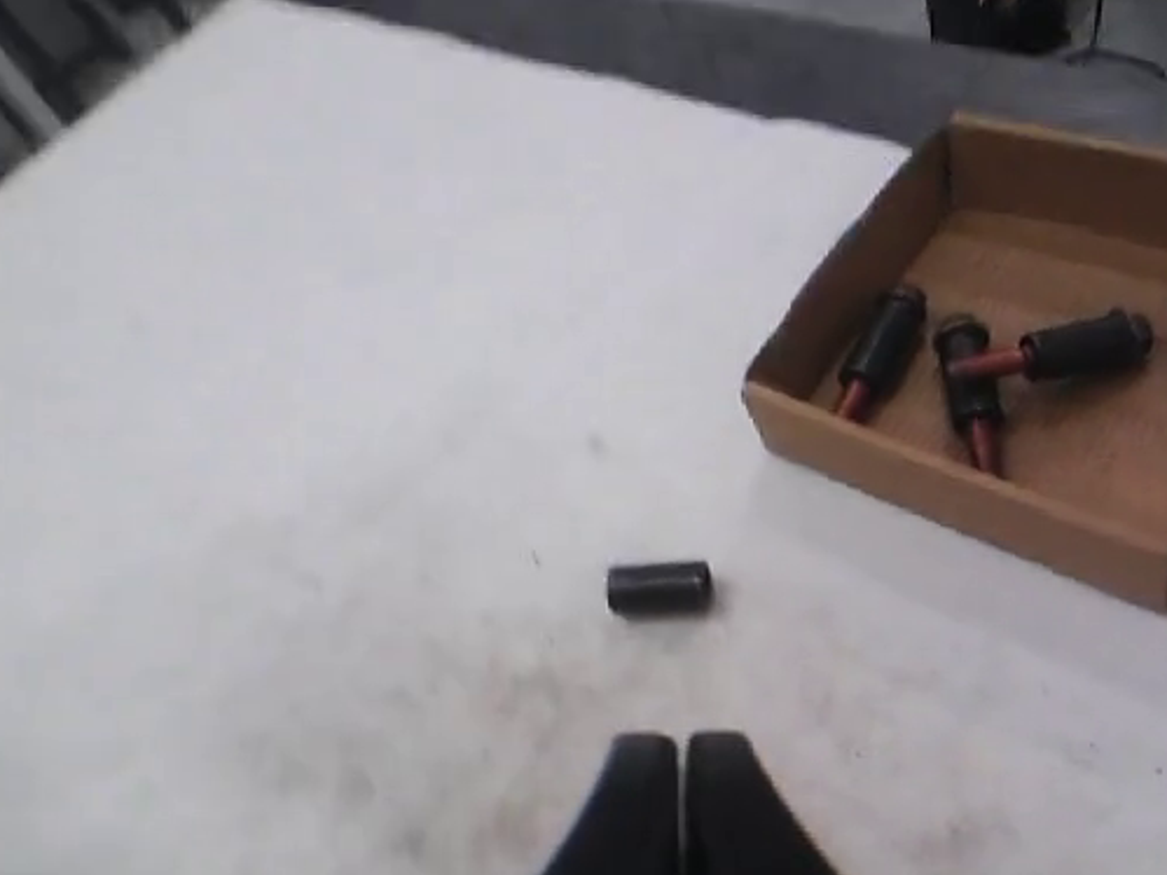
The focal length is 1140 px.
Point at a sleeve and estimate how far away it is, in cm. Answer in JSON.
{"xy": [660, 590], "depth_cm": 38.8}
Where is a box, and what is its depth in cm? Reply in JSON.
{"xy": [985, 492], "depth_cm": 35.2}
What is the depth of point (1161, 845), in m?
0.316
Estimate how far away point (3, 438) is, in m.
0.545
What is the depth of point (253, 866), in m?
0.380
